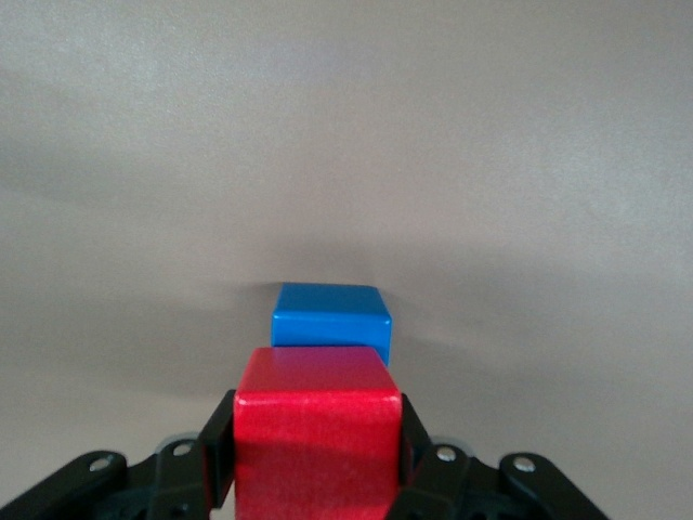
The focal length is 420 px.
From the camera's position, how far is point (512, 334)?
0.23 m

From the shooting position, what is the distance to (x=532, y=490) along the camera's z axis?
0.10 meters

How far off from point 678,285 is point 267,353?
0.23 metres

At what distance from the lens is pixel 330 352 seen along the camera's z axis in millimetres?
164

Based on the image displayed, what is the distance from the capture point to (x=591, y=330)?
233 millimetres

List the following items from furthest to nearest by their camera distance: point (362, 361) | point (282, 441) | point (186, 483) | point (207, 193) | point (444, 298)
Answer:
1. point (444, 298)
2. point (207, 193)
3. point (362, 361)
4. point (282, 441)
5. point (186, 483)

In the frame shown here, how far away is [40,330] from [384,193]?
0.19m

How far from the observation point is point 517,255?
221 mm

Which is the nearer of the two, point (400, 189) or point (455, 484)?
point (455, 484)

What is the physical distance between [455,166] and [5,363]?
250 millimetres

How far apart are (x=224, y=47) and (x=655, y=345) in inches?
10.97

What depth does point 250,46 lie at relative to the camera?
19.1 centimetres

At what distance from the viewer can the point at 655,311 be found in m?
0.23

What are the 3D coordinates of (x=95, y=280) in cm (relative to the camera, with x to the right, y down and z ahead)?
(-12.6, 0.9, 20.7)

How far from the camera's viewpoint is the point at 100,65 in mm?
188

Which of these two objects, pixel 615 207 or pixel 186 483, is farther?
pixel 615 207

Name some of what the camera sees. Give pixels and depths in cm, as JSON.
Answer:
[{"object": "blue cube", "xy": [330, 316], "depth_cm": 17.3}, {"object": "red block", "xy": [316, 444], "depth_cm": 12.8}]

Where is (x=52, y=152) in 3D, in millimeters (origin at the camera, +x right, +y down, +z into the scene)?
(-139, -51, 194)
